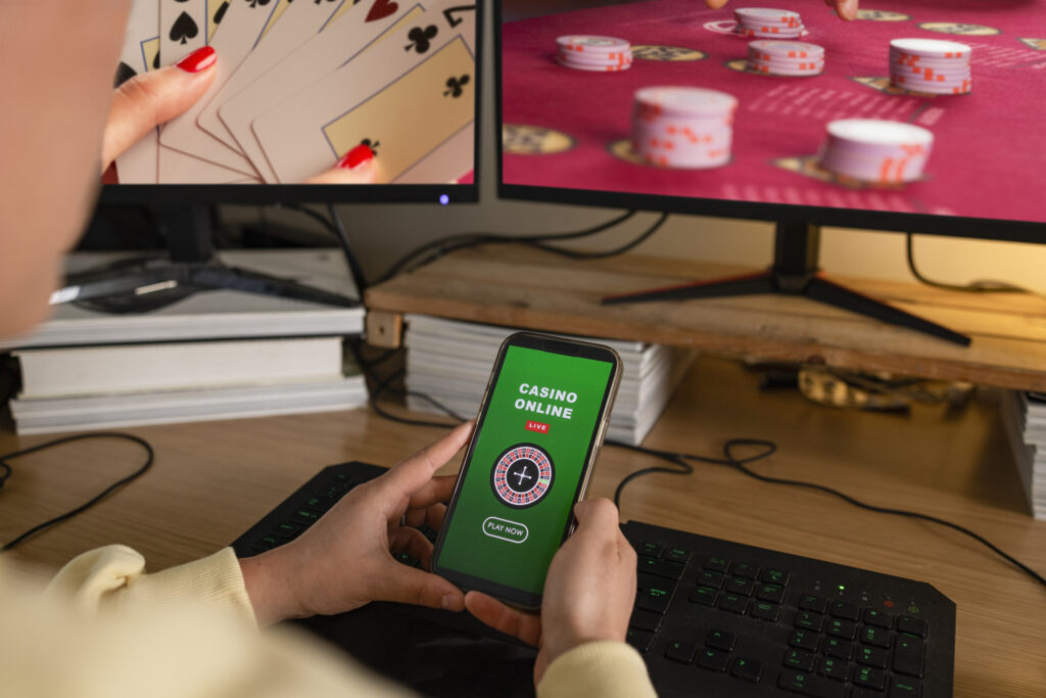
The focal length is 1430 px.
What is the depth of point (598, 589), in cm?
83.5
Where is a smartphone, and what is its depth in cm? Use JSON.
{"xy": [527, 466], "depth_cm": 92.2}
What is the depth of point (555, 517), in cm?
90.1
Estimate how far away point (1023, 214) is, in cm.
105.4
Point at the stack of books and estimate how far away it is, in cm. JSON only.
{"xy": [475, 355], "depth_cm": 119.1}
